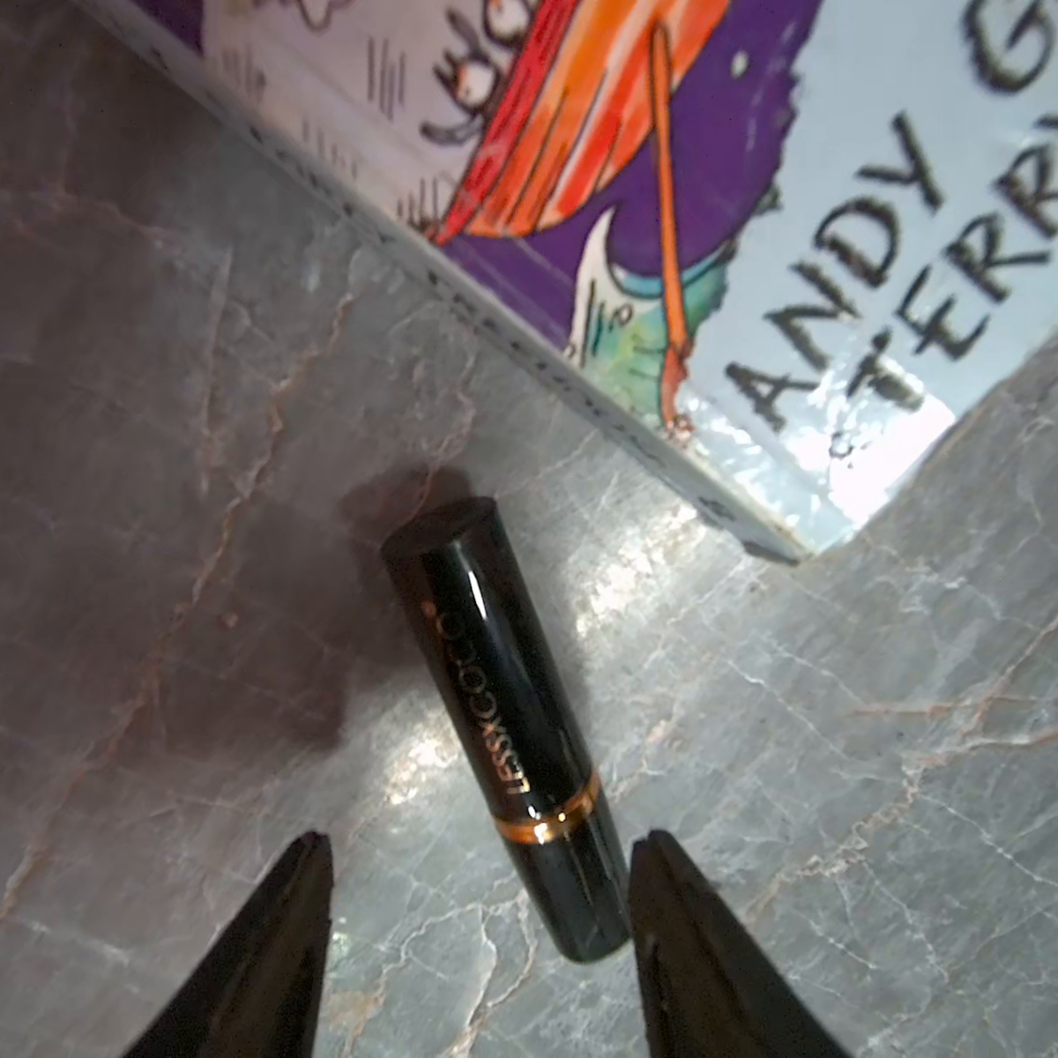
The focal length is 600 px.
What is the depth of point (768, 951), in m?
0.14
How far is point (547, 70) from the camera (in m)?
0.07
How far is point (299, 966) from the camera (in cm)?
8.0
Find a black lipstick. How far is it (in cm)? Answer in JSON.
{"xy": [450, 560], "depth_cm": 8.7}
